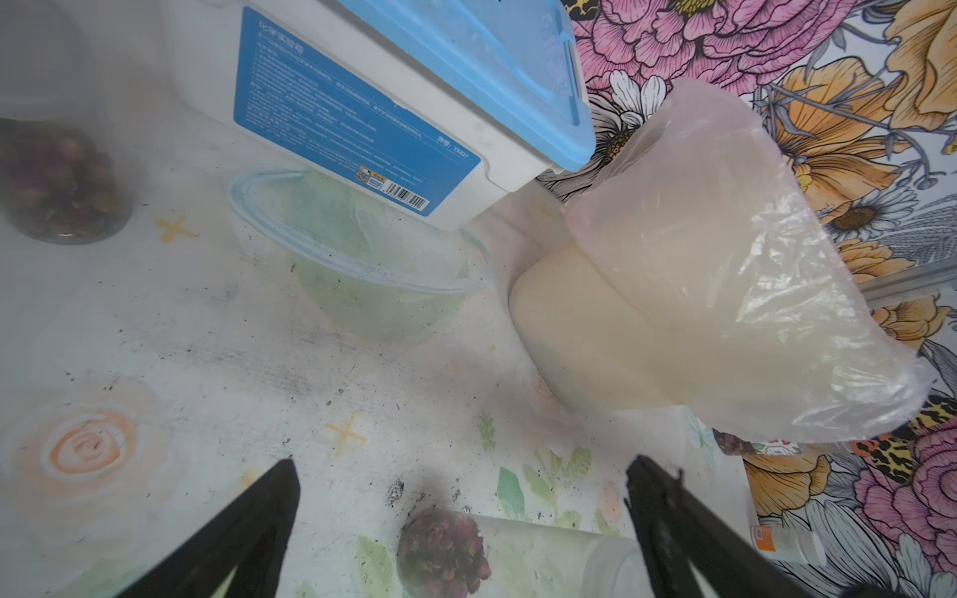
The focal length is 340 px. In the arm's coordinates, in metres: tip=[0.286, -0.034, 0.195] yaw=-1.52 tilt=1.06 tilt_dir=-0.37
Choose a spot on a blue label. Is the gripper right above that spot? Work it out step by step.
Blue label: pixel (307, 104)
Spot straight below the gripper: (308, 471)
Error right in the image ≈ -0.060 m
Error up in the image ≈ 0.229 m
Image right, in the arm's axes = (cos(yaw), sin(yaw)) = (cos(-1.52), sin(-1.52)) = (0.051, -0.999)
Image up, in the arm's axes = (-sin(yaw), cos(yaw)) = (0.999, 0.051)
Move = error right × image right + error up × image up = -0.060 × (0.051, -0.999) + 0.229 × (0.999, 0.051) = (0.226, 0.072) m
Goal = tip + move = (0.286, -0.034) + (0.226, 0.072) = (0.512, 0.038) m
Length of the move = √(0.226² + 0.072²) = 0.237 m
Lined up (within 0.02 m)? 0.237 ≥ 0.02, so no
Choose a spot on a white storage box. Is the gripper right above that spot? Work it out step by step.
White storage box: pixel (433, 115)
Spot straight below the gripper: (308, 471)
Error right in the image ≈ 0.017 m
Error up in the image ≈ 0.223 m
Image right, in the arm's axes = (cos(yaw), sin(yaw)) = (cos(-1.52), sin(-1.52)) = (0.051, -0.999)
Image up, in the arm's axes = (-sin(yaw), cos(yaw)) = (0.999, 0.051)
Move = error right × image right + error up × image up = 0.017 × (0.051, -0.999) + 0.223 × (0.999, 0.051) = (0.224, -0.006) m
Goal = tip + move = (0.286, -0.034) + (0.224, -0.006) = (0.510, -0.040) m
Length of the move = √(0.224² + (-0.006)²) = 0.224 m
Lined up (within 0.02 m)? 0.224 ≥ 0.02, so no
